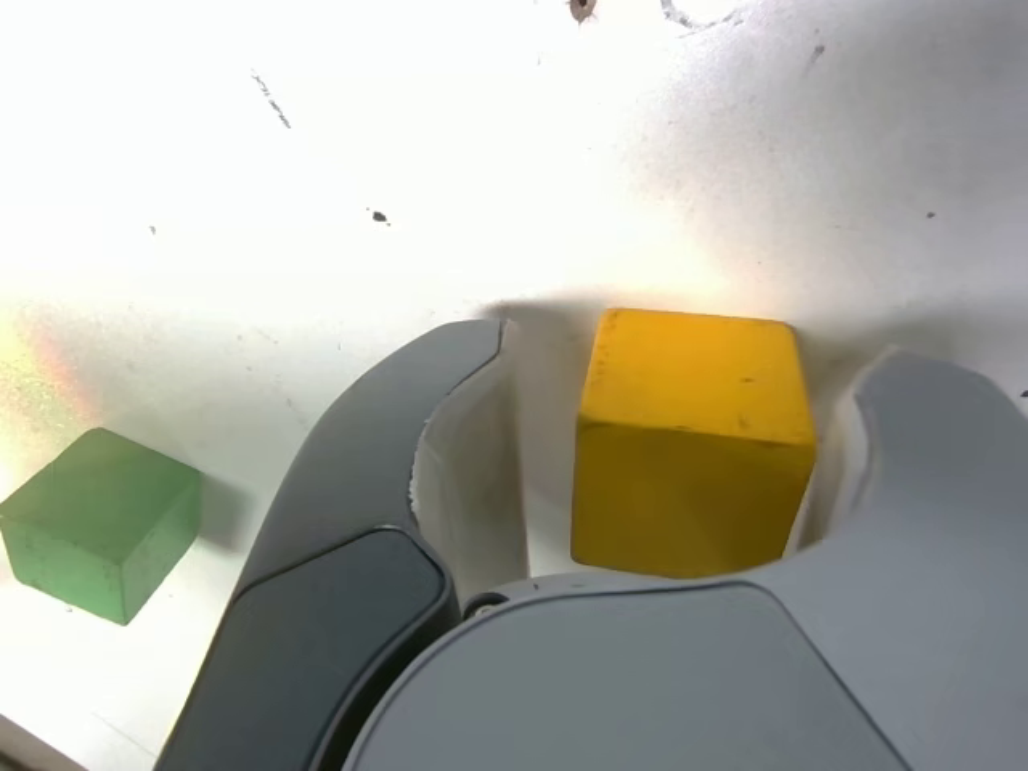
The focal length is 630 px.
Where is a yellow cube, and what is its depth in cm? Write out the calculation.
Location: (694, 456)
Edges: (578, 437), (815, 456)
Span in pixels = sqrt((815 - 578)^2 + (456 - 437)^2) = 238 px
Physical span: about 3.7 cm
Distance = focal length * physical span / span in pixels = 630 * 3.7 / 238 = 9.8 cm
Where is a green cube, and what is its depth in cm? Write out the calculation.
Location: (105, 521)
Edges: (62, 600), (132, 441)
Span in pixels = sqrt((132 - 62)^2 + (600 - 441)^2) = 174 px
Physical span: about 5.4 cm
Distance = focal length * physical span / span in pixels = 630 * 5.4 / 174 = 19.6 cm
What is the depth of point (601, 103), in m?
0.115
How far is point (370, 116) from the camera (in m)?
0.126
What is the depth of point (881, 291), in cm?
12.2
